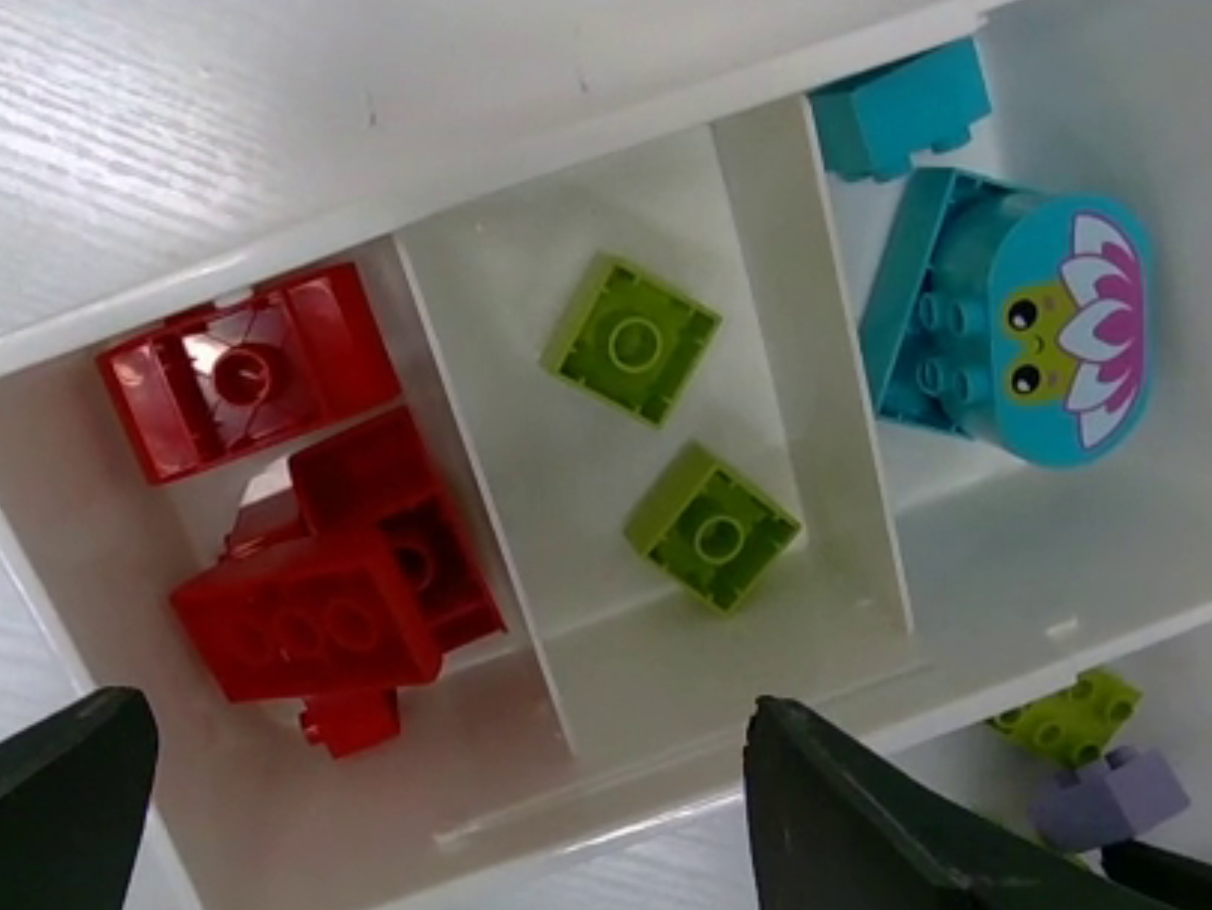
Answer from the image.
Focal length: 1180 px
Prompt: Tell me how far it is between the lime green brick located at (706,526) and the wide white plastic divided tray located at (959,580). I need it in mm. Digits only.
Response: 66

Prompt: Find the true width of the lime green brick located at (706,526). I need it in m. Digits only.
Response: 0.037

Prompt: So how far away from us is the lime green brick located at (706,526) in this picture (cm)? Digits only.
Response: 30.4

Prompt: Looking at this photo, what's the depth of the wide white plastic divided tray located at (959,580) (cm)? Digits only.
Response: 29.8

